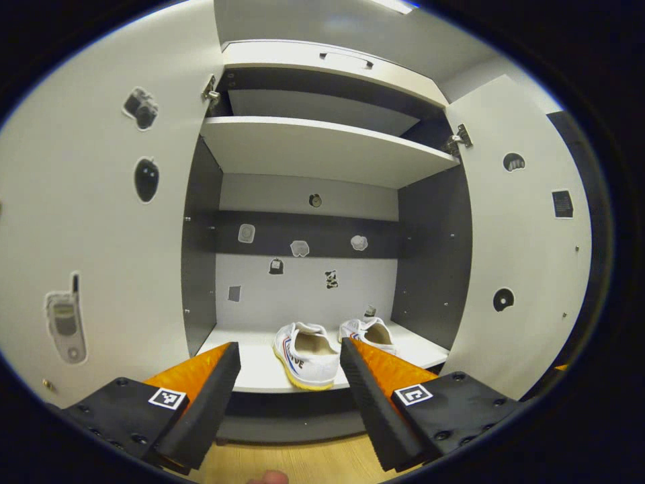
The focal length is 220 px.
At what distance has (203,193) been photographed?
0.323 m

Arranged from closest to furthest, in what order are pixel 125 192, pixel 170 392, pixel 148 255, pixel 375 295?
pixel 170 392, pixel 125 192, pixel 148 255, pixel 375 295

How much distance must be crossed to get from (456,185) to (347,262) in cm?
34.4

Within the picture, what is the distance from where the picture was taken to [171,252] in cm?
19.8

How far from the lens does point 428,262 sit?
46.7cm

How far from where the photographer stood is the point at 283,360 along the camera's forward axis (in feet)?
0.971

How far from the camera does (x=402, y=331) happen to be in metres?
0.485

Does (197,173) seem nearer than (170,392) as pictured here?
No

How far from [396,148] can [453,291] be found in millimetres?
334

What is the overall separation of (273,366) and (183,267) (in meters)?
0.237

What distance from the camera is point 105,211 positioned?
0.082 meters

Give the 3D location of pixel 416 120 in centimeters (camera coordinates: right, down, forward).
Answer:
(25.3, -34.0, 42.3)

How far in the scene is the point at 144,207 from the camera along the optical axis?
0.134 meters

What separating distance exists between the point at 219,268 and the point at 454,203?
0.559 meters

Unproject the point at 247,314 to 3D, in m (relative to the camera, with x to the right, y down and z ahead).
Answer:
(-0.186, 0.210, 0.494)

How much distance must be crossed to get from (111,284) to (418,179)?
0.600m

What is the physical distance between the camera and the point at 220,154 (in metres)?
0.359

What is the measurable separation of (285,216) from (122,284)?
0.418m

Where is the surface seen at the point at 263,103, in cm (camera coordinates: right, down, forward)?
(-11.7, -35.8, 37.9)

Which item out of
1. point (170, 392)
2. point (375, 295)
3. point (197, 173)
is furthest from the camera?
point (375, 295)

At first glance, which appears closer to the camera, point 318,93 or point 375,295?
point 318,93

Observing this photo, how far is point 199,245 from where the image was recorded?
331mm

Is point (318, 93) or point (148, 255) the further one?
point (318, 93)
